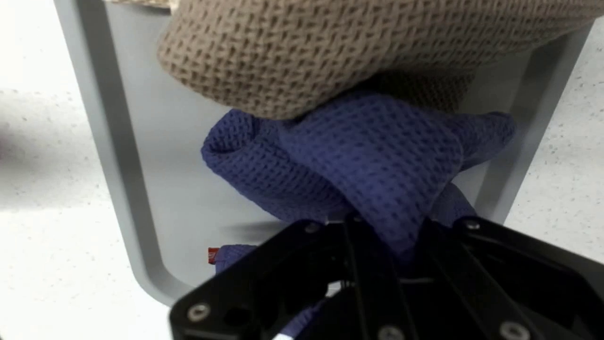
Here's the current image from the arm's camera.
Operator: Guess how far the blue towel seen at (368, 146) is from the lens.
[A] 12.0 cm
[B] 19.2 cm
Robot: [A]
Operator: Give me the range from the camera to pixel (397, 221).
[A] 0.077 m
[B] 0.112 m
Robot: [B]
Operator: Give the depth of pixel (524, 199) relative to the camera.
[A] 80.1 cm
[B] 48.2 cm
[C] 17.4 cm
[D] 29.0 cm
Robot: [D]
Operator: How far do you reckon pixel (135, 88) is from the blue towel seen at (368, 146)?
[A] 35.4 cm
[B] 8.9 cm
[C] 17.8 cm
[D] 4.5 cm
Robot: [C]
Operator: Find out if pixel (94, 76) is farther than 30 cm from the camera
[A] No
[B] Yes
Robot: [A]
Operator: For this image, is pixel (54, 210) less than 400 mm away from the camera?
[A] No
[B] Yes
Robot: [B]
